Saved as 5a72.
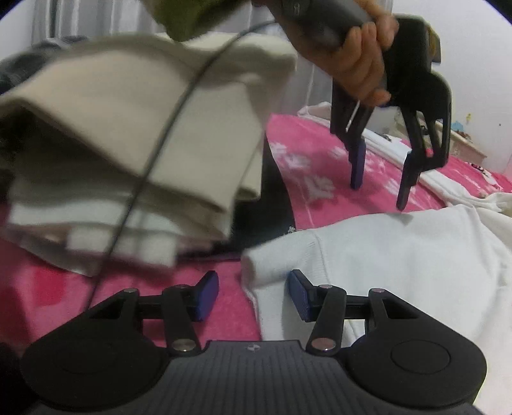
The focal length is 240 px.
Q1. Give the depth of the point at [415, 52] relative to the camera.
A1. The camera is 128 millimetres from the point at [415, 52].

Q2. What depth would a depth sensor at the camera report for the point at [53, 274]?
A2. It's about 136 millimetres away.

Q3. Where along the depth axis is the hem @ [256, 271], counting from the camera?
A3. It's 140 millimetres away.

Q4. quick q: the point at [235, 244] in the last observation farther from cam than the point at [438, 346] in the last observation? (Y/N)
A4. Y

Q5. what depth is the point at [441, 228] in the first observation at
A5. Estimated at 221 millimetres.

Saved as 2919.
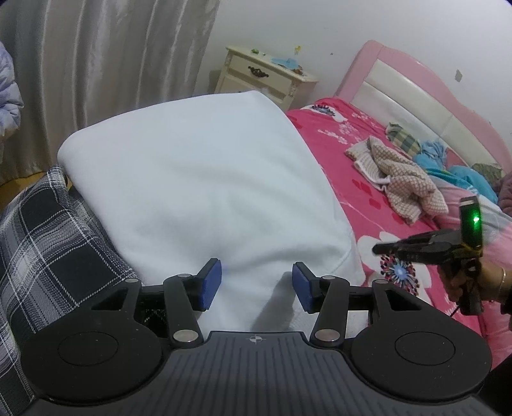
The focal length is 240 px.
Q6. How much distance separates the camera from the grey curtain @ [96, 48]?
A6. It's 636 millimetres away.

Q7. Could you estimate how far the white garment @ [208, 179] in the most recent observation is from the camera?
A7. I'd estimate 172 millimetres.

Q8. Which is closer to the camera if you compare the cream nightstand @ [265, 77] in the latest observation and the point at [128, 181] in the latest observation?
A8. It looks like the point at [128, 181] in the latest observation is nearer.

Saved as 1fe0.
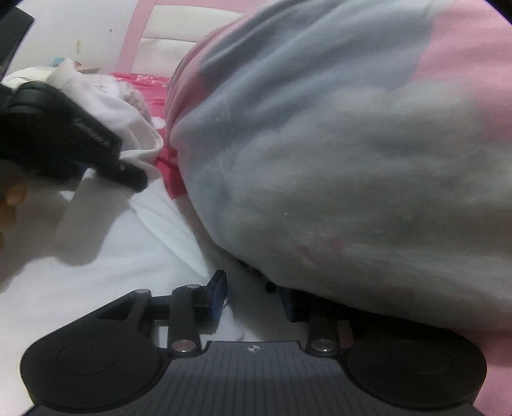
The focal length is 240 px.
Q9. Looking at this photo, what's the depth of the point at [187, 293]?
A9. About 89 millimetres.

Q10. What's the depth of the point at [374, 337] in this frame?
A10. It's roughly 58 millimetres from the lens.

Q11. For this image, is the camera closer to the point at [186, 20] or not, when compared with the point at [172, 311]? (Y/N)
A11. N

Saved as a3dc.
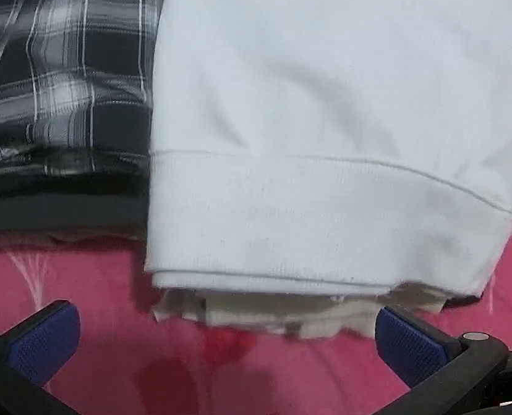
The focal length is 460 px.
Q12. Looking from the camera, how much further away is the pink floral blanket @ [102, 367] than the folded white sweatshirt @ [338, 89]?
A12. About 79 millimetres further away.

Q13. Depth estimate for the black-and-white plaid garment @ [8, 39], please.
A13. About 220 millimetres from the camera.

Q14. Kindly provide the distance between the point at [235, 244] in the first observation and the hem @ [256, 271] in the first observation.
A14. Roughly 40 millimetres.

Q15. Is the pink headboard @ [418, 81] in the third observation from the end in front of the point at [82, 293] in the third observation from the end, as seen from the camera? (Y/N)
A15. N

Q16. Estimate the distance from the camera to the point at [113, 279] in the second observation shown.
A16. I'd say 101 millimetres.

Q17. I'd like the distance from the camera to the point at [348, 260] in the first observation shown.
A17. That's 177 millimetres.

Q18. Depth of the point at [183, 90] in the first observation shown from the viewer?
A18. About 134 millimetres.

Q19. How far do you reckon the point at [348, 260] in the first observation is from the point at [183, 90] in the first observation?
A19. My estimate is 172 millimetres.

